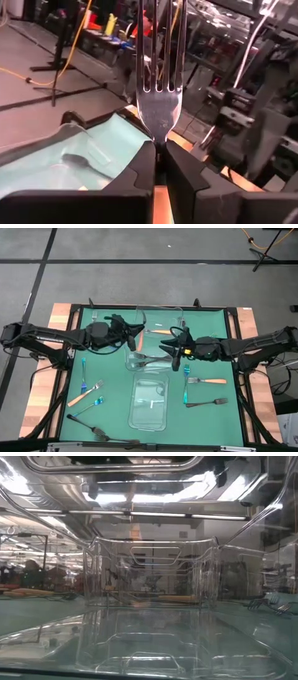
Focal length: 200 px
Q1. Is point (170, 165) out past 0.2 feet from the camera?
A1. Yes.

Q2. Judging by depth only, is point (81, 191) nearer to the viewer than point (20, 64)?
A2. Yes.

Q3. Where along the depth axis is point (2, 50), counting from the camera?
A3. It's 9.4 feet away.

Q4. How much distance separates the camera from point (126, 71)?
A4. The depth is 9.3 feet.

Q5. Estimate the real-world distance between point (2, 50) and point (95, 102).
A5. Close to 5.5 feet.

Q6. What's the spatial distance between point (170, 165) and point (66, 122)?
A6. It's about 1.8 feet.

